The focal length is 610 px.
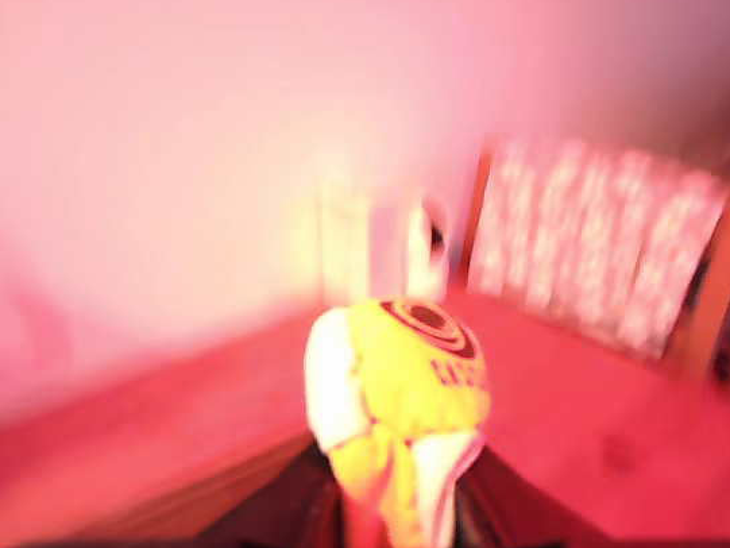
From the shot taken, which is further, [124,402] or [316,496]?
[124,402]

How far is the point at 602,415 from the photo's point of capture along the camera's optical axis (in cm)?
55.8

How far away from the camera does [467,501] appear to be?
8.8cm

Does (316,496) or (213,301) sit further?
(213,301)

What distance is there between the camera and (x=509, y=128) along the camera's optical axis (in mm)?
870

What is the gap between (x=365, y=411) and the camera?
0.323 ft

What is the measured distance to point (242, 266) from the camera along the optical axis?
2.197 feet

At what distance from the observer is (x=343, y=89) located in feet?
2.21

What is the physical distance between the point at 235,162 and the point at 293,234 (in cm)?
11.2

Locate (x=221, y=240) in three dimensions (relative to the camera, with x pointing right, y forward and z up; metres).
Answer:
(-0.151, 0.644, 0.035)

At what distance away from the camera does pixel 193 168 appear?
1.959 feet

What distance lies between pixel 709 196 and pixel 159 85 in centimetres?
53.8

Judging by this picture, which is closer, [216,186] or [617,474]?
[617,474]

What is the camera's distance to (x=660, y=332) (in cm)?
65.2

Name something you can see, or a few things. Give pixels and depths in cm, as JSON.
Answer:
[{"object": "footbag", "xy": [400, 390], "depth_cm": 9.9}]

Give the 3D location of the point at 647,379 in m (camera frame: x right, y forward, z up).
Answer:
(0.282, 0.608, -0.106)

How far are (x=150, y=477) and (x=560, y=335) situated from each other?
1.474ft

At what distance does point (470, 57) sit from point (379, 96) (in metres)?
0.15
